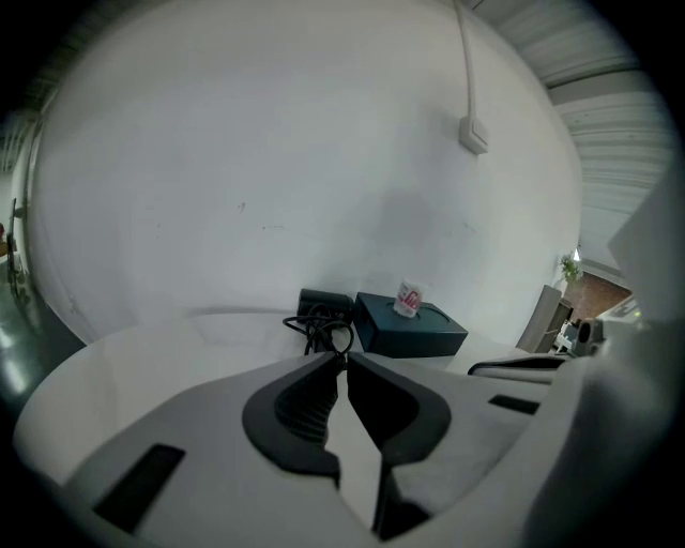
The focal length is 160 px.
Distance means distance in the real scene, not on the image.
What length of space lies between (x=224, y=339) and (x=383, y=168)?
1.591ft

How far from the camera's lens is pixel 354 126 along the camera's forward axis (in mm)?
264

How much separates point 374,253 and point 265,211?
0.814 feet

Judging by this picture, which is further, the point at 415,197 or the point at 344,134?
the point at 415,197

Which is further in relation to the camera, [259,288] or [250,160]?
[259,288]

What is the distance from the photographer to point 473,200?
355 mm

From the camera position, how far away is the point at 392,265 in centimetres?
38.1

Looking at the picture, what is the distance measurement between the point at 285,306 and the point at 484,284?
63.6 cm

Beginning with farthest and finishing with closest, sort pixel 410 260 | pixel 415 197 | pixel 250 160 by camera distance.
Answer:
pixel 410 260
pixel 415 197
pixel 250 160

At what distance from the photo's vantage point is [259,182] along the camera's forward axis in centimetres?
27.3

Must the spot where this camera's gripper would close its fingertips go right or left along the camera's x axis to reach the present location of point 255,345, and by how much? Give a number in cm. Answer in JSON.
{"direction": "left", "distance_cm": 17.5}

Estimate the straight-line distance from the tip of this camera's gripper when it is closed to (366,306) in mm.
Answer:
221

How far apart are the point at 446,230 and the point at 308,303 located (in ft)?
1.26

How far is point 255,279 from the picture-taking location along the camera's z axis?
1.094 ft

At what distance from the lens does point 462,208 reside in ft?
1.17

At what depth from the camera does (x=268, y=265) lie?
12.99 inches

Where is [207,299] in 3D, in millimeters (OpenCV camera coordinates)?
(-331, 61, 324)

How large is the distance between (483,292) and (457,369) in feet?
1.09

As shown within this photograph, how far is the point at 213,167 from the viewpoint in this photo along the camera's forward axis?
0.794 feet

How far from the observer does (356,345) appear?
1.018ft

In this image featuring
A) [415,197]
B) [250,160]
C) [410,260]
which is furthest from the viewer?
[410,260]

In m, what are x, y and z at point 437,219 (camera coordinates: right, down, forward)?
(0.234, -0.136, 0.358)

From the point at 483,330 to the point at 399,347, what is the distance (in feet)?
1.87

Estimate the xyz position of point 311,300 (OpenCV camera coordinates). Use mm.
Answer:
(-63, 53, 322)

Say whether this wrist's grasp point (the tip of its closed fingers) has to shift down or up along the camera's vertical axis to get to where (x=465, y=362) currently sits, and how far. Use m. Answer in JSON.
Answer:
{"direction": "down", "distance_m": 0.170}

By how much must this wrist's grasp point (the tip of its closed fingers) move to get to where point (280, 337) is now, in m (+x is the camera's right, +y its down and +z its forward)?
(-0.131, 0.072, 0.187)
